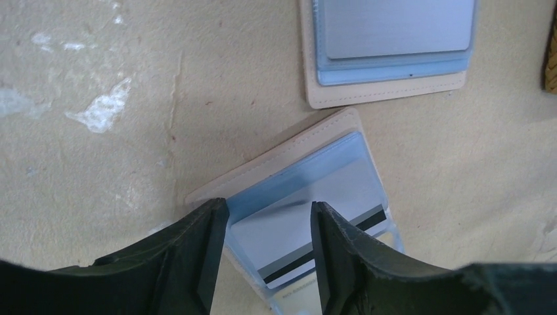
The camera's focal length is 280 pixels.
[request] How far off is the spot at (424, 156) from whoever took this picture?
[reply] 7.4 in
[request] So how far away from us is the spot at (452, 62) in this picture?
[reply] 6.2 in
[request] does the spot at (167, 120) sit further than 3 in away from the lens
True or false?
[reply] true
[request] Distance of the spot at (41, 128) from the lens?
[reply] 4.8 in
